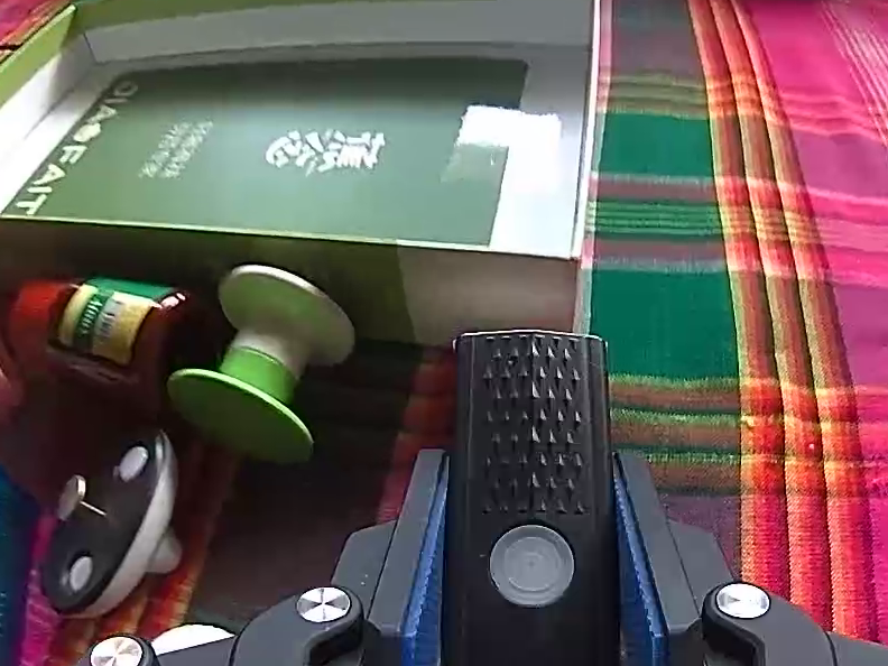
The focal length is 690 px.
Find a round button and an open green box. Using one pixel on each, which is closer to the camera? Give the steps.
Round button: at (532, 565), depth ≈ 9.8 cm
Open green box: at (304, 153), depth ≈ 21.5 cm
Depths: 9.8 < 21.5
Answer: round button
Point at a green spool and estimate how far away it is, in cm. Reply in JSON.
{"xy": [265, 371], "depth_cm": 13.4}
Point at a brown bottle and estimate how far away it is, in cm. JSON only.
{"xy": [113, 326], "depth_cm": 13.1}
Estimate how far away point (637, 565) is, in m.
0.085
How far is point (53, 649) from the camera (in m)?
0.112
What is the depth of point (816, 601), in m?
0.122
